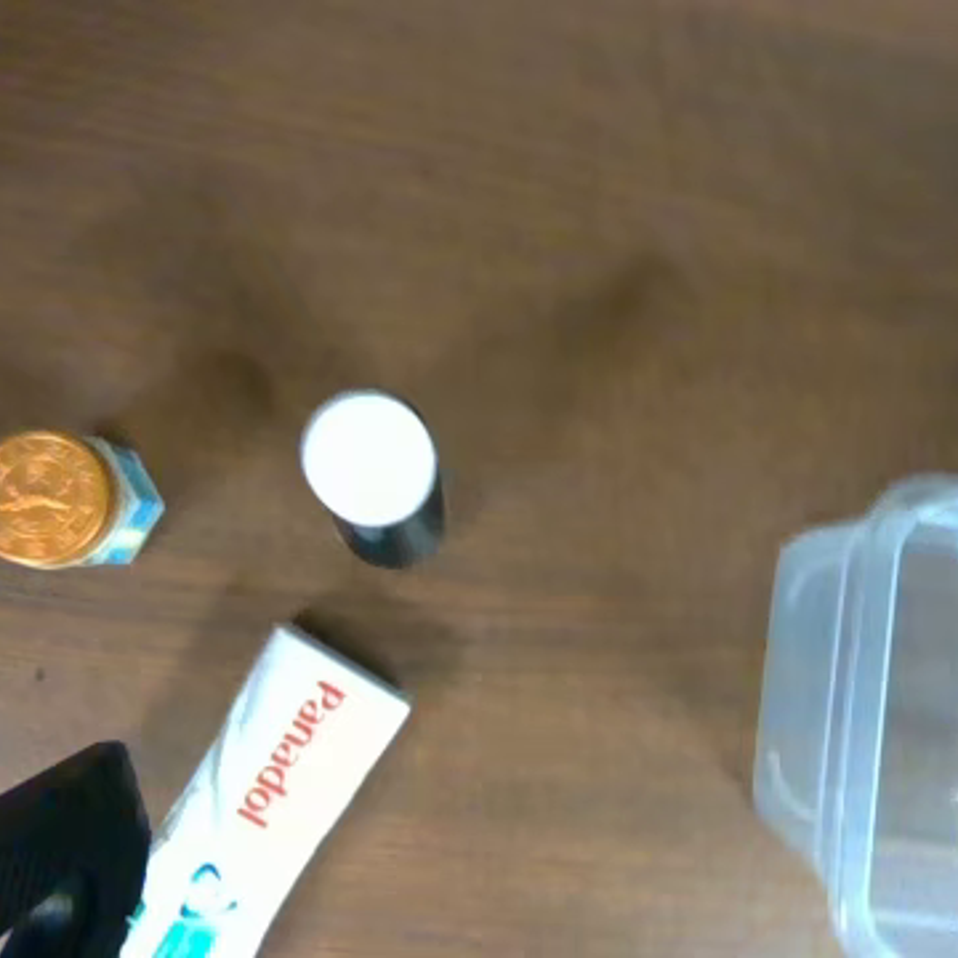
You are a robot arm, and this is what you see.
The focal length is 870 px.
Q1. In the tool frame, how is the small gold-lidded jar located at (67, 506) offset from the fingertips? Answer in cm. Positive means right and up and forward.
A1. (-14.5, -4.4, 14.8)

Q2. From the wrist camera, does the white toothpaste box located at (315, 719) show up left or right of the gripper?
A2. left

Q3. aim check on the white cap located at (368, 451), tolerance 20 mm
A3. no

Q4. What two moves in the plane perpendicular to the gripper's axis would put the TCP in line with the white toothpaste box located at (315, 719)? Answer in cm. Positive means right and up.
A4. (-8.0, -11.5)

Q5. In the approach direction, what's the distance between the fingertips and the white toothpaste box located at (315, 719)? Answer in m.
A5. 0.140

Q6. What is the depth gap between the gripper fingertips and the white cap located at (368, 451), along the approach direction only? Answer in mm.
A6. 115

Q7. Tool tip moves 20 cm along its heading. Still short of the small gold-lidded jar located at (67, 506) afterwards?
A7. no

